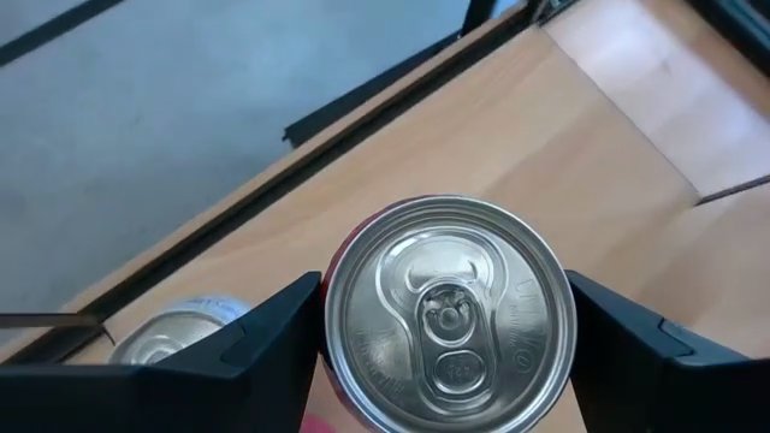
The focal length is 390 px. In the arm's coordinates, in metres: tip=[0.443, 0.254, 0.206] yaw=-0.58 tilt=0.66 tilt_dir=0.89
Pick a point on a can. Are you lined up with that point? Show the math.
Can: at (450, 319)
Where the gripper would land if lowered vertically: (424, 288)
Gap right in the picture: about 0.002 m
Gap up in the picture: about -0.009 m
Picture right, in the arm's axes = (cos(yaw), sin(yaw)) = (cos(-0.58), sin(-0.58)) = (0.836, -0.548)
Picture up, in the arm's axes = (-sin(yaw), cos(yaw)) = (0.548, 0.836)
Move = gap right * picture right + gap up * picture up = 0.002 * (0.836, -0.548) + (-0.009) * (0.548, 0.836) = (-0.003, -0.009) m
Goal = tip + move = (0.443, 0.254) + (-0.003, -0.009) = (0.440, 0.245) m
Length of the move = sqrt((-0.003)^2 + (-0.009)^2) = 0.009 m
Lined up (within 0.02 m)? 0.009 < 0.02, so yes
